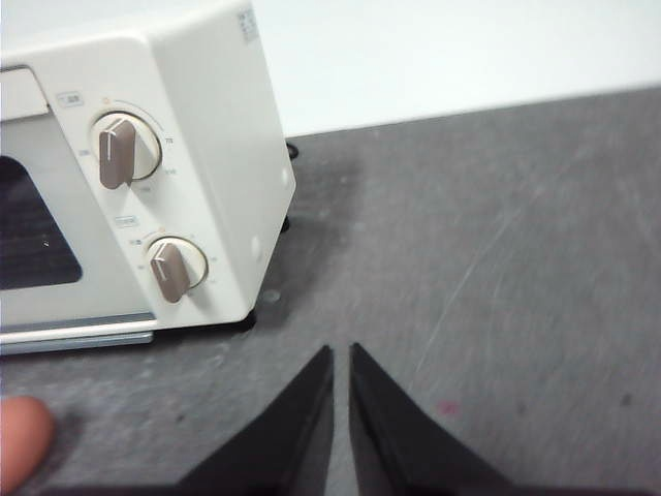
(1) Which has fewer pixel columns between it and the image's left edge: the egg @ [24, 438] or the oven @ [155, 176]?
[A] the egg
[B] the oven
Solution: [A]
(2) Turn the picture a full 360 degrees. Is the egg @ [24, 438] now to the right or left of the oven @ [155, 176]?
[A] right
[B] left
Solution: [B]
